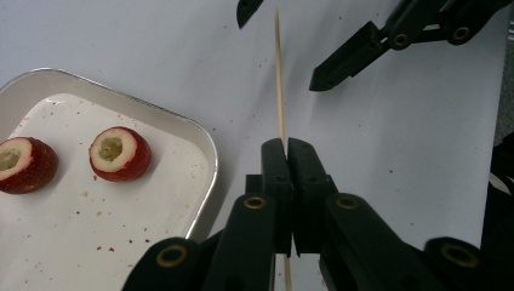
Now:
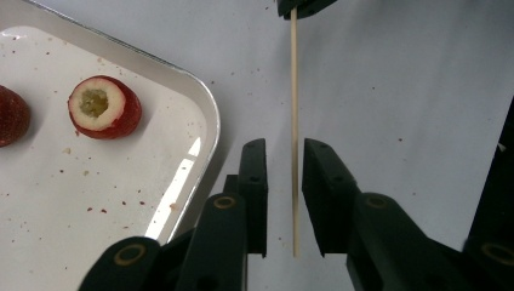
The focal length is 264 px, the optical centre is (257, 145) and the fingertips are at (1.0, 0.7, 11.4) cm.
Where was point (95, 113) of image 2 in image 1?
[111, 158]
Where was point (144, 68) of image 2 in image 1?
[155, 120]
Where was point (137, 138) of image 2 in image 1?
[146, 180]
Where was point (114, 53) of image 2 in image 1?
[131, 109]
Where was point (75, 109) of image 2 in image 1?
[95, 155]
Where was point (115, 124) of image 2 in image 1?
[127, 166]
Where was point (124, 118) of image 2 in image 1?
[135, 160]
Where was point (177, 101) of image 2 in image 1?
[182, 146]
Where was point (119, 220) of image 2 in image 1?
[125, 258]
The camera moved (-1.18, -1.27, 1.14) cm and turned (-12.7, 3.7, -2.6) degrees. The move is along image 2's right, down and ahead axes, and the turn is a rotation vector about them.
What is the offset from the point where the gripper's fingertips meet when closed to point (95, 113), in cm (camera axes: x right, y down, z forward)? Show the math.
Same point in image 1: (111, 158)
Lens distortion: small
Corrected for the turn = (111, 158) rotated by (12.7, -3.7, 2.6) degrees = (86, 91)
Shift in y = 91 - 113 = -22 px
Pixels from centre = 91 - 145 = -54 px
Depth = (focal length · move down - pixels from centre · move ahead) / shift = (264 · (-1.27) - (-54) · 1.14) / (-22) = (-335.28 - (-61.56)) / (-22) = -273.72 / (-22) = 12.4 cm
Right of the camera = (x - centre x) · depth / focal length = (95 - 257) · 12.4 / 264 = -7.6 cm
Down from the camera = (y - centre y) · depth / focal length = (113 - 145) · 12.4 / 264 = -1.5 cm
Offset = (right, down, depth) - fingertips = (-7.6, -1.5, 12.4) - (1.0, 0.7, 11.4) = (-8.6, -2.2, 1.0) cm
Is that point where the fingertips would close? no
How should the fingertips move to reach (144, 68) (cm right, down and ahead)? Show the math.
Same point in image 1: (155, 120)
Lens distortion: small
Corrected for the turn = (155, 120) rotated by (12.7, -3.7, 2.6) degrees = (132, 52)
Shift in y = 52 - 68 = -16 px
Pixels from centre = 52 - 145 = -93 px
Depth = (focal length · move down - pixels from centre · move ahead) / shift = (264 · (-1.27) - (-93) · 1.14) / (-16) = (-335.28 - (-106.02)) / (-16) = -229.26 / (-16) = 14.3 cm
Right of the camera = (x - centre x) · depth / focal length = (144 - 257) · 14.3 / 264 = -6.1 cm
Down from the camera = (y - centre y) · depth / focal length = (68 - 145) · 14.3 / 264 = -4.2 cm
Offset = (right, down, depth) - fingertips = (-6.1, -4.2, 14.3) - (1.0, 0.7, 11.4) = (-7.1, -4.9, 2.9) cm
Is that point where the fingertips would close? no
